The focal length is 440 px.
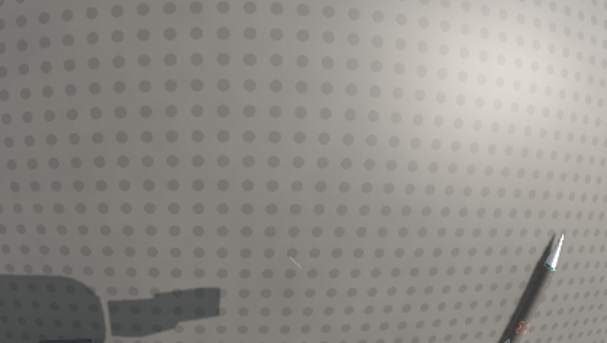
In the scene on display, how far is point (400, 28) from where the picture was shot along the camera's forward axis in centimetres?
19.2

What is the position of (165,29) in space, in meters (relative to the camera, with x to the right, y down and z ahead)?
(-0.055, -0.061, 0.174)

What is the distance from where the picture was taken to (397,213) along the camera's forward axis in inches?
8.46

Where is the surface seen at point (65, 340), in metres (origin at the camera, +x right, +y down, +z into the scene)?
(-0.126, 0.091, 0.201)

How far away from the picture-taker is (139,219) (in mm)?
193

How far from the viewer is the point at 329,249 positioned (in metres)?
0.214

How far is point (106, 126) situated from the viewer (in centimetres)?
17.9

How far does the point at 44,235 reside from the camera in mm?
186

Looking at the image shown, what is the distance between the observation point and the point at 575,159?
22.8 centimetres

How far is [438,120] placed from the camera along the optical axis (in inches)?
8.11

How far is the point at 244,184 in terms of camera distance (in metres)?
0.197
